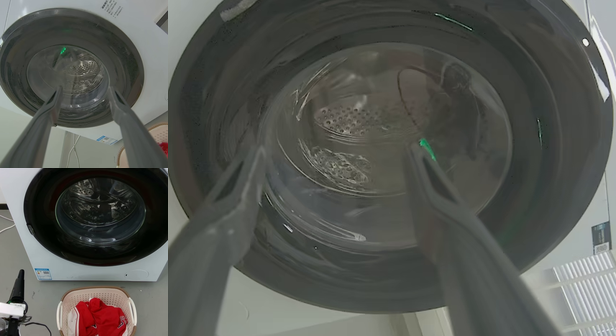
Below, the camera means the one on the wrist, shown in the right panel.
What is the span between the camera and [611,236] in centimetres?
62.3

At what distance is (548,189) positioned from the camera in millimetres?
446

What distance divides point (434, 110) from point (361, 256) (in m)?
0.236

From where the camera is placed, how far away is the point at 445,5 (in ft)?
1.040

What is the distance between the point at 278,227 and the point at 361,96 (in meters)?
0.210

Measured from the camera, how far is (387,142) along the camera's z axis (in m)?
0.482

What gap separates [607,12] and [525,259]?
30.8 cm

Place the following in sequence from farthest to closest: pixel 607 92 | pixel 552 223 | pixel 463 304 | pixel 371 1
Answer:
pixel 552 223, pixel 607 92, pixel 371 1, pixel 463 304

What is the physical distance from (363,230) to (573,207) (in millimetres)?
273

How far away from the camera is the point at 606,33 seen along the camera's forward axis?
0.382 m

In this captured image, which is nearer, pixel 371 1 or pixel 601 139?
pixel 371 1

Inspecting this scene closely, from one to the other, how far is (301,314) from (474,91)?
51.0 cm

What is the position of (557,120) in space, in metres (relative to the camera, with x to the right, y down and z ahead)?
(0.173, -0.051, 0.395)

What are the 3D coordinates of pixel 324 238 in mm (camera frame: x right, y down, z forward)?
(-100, 101, 509)

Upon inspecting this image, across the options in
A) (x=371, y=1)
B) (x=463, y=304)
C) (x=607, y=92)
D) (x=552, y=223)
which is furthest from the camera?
(x=552, y=223)

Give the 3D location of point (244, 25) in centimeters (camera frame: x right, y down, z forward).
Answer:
(-13.6, -13.1, 29.9)

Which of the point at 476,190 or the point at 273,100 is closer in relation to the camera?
the point at 273,100

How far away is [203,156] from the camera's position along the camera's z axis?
38.7 cm

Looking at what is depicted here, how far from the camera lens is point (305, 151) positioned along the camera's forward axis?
470 mm

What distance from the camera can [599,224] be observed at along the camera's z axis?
0.586 m

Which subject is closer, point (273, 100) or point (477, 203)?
point (273, 100)

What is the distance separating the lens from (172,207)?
1.539 feet

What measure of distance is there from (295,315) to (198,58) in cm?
51.6
